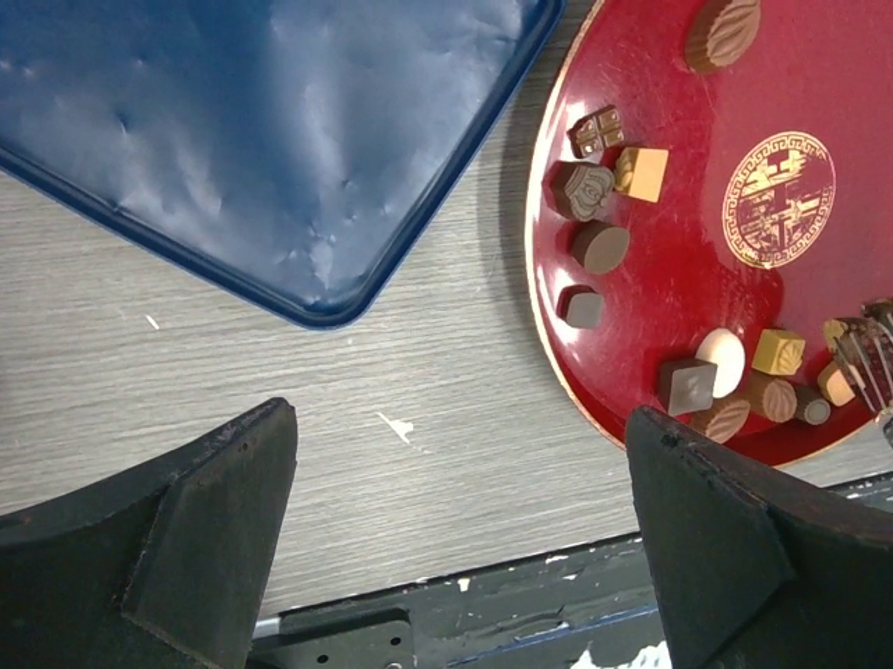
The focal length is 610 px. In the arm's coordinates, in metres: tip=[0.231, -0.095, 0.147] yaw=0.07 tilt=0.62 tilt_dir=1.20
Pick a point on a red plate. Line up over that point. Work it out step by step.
Red plate: pixel (861, 75)
Spot straight below the gripper: (378, 291)
Error right in the picture: about 0.249 m
Error up in the picture: about 0.095 m
Picture right, in the arm's axes = (cos(yaw), sin(yaw)) = (cos(0.07), sin(0.07)) = (0.998, 0.070)
Picture up, in the arm's axes = (-sin(yaw), cos(yaw)) = (-0.070, 0.998)
Move = error right * picture right + error up * picture up = 0.249 * (0.998, 0.070) + 0.095 * (-0.070, 0.998) = (0.242, 0.112) m
Goal = tip + move = (0.231, -0.095) + (0.242, 0.112) = (0.473, 0.017) m
Distance to move = sqrt(0.242^2 + 0.112^2) = 0.267 m
Already lined up (within 0.02 m)? 0.267 >= 0.02, so no
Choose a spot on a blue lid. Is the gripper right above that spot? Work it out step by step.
Blue lid: pixel (257, 128)
Spot straight below the gripper: (378, 291)
Error right in the picture: about -0.044 m
Error up in the picture: about 0.068 m
Picture right, in the arm's axes = (cos(yaw), sin(yaw)) = (cos(0.07), sin(0.07)) = (0.998, 0.070)
Picture up, in the arm's axes = (-sin(yaw), cos(yaw)) = (-0.070, 0.998)
Move = error right * picture right + error up * picture up = -0.044 * (0.998, 0.070) + 0.068 * (-0.070, 0.998) = (-0.049, 0.065) m
Goal = tip + move = (0.231, -0.095) + (-0.049, 0.065) = (0.182, -0.030) m
Distance to move = sqrt((-0.049)^2 + 0.065^2) = 0.081 m
Lined up (within 0.02 m)? 0.081 >= 0.02, so no
